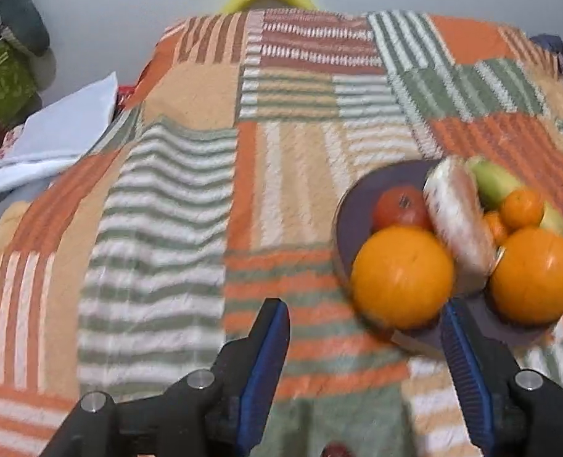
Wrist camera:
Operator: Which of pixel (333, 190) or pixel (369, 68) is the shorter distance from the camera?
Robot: pixel (333, 190)
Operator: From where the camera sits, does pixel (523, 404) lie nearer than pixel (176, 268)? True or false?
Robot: true
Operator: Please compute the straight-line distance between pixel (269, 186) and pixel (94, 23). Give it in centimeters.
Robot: roughly 130.1 cm
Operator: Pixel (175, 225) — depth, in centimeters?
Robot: roughly 31.1 cm
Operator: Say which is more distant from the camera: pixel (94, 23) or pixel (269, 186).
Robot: pixel (94, 23)
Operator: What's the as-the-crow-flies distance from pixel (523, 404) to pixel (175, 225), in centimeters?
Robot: roughly 28.8 cm
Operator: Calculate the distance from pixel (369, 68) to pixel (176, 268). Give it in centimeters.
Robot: roughly 38.9 cm
